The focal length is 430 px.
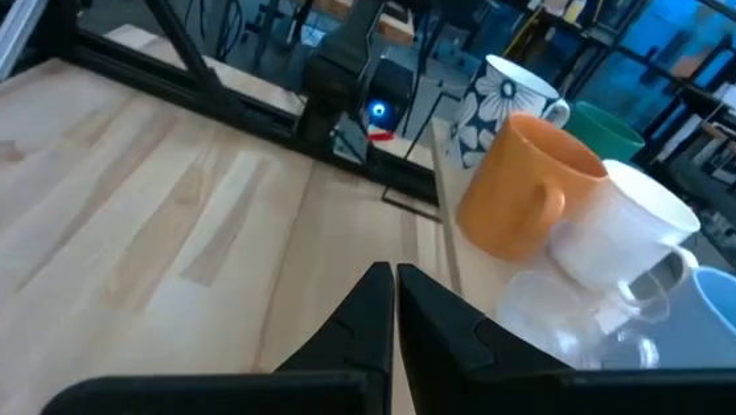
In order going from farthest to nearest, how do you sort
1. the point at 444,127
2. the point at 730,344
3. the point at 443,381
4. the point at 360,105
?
1. the point at 360,105
2. the point at 444,127
3. the point at 730,344
4. the point at 443,381

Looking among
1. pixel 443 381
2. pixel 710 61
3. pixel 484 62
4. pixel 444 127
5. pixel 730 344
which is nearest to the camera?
pixel 443 381

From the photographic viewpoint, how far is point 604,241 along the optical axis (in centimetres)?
34.2

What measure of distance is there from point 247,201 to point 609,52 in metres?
4.388

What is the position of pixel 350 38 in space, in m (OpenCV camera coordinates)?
(-0.022, -0.218, 0.553)

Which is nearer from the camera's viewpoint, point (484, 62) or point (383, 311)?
point (383, 311)

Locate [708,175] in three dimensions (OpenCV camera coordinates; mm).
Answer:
(2690, -255, 3382)

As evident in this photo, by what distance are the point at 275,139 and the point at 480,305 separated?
1.366 feet

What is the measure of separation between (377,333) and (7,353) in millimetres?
342

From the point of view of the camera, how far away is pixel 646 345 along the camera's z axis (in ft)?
0.798

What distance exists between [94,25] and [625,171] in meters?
0.675

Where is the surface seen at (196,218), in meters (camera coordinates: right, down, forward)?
(-0.182, 0.012, 0.453)

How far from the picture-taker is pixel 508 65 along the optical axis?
433 millimetres

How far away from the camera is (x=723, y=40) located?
11.734 feet

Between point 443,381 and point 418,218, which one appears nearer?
point 443,381

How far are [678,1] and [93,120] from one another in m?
4.625

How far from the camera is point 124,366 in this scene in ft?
1.029

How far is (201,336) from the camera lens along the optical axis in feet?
1.171

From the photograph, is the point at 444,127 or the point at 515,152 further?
the point at 444,127

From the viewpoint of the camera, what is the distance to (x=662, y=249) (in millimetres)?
327

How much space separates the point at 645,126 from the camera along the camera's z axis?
12.898 ft

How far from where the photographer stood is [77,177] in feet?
1.402

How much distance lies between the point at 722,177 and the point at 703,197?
0.598 metres
